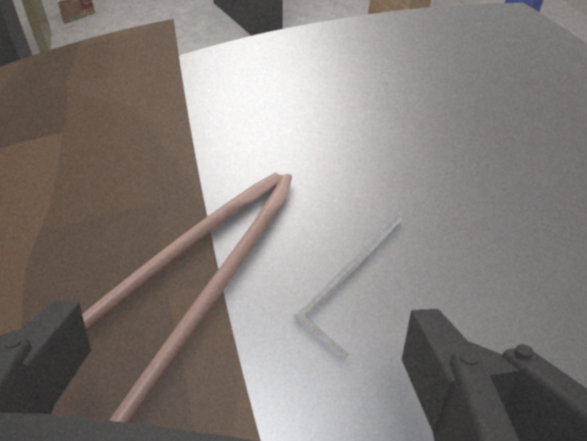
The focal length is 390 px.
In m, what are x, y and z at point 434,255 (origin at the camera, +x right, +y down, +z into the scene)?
(0.053, 0.013, 0.140)

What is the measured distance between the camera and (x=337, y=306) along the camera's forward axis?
0.13m

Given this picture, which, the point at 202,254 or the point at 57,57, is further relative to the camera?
the point at 57,57

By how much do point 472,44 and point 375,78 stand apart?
110mm

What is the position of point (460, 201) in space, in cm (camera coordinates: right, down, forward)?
(7.1, -0.8, 15.7)

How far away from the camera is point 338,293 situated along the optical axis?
13.0cm

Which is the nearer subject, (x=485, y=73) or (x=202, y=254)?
(x=202, y=254)

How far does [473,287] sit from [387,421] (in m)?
0.06

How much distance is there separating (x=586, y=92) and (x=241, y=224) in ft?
0.91

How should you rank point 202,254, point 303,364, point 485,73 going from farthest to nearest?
point 485,73 → point 202,254 → point 303,364

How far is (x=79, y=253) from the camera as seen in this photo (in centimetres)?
13.5

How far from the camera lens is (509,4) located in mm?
329

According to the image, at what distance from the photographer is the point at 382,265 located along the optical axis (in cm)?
13.7

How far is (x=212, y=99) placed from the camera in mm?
194

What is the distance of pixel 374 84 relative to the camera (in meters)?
0.21

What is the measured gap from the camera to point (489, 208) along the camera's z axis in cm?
15.5

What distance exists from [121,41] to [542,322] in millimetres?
296
